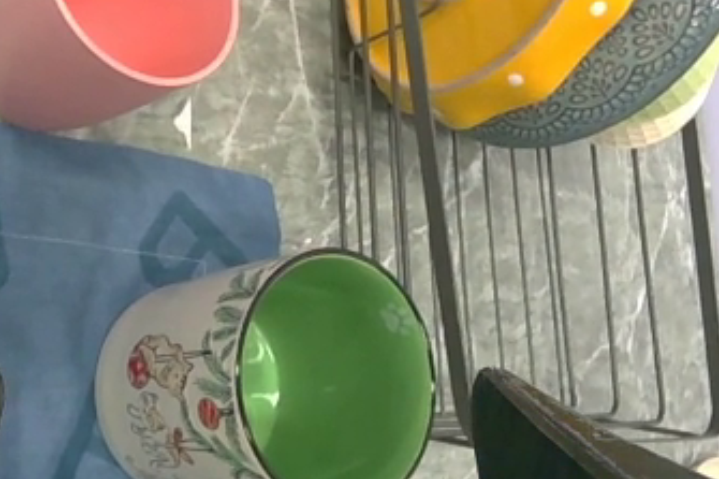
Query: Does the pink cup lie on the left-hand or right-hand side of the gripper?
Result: Hmm, left.
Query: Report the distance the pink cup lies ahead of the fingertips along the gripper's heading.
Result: 235 millimetres ahead.
